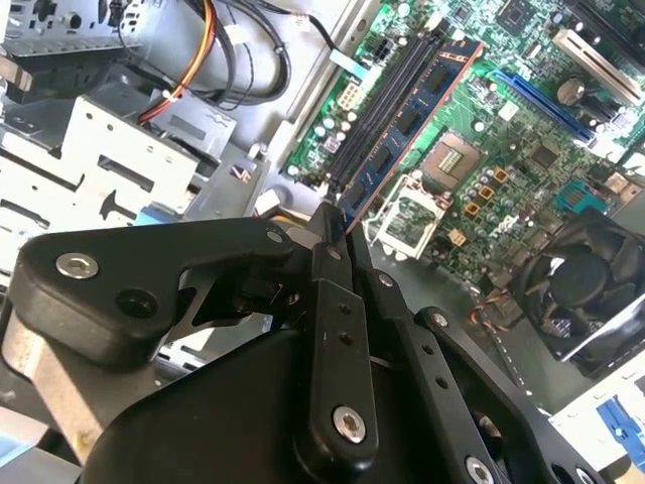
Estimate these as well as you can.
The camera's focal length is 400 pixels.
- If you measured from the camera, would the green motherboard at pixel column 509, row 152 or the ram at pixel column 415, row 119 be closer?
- That's the ram.
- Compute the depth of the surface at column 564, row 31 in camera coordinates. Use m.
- Somewhere near 0.291 meters.
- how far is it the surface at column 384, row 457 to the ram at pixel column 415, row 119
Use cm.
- I'd say 11.0 centimeters.
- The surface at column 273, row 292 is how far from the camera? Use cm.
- The depth is 11.3 centimeters.
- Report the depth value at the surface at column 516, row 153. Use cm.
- 34.4 centimeters or so.
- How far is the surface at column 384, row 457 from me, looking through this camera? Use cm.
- 6.7 centimeters, roughly.
